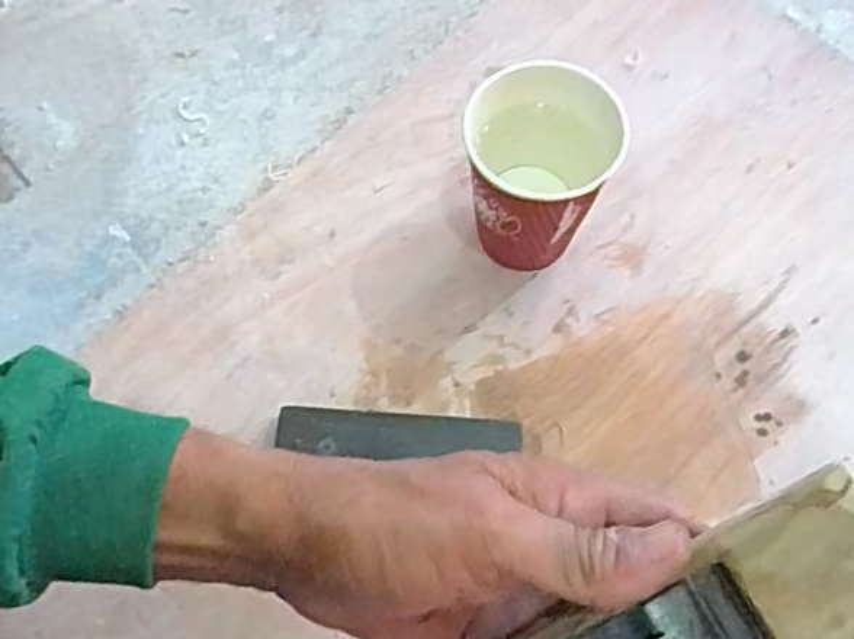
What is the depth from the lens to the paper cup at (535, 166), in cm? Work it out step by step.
Opposite edges: (541, 60), (541, 270)
Physical span parallel to the image plane ~ 13.1 cm
Apparent span = 270 - 60 = 210 px
Focal length ~ 830 px
Distance from the camera = focal length * physical span / apparent span = 830 * 13.1 / 210 = 51.8 cm
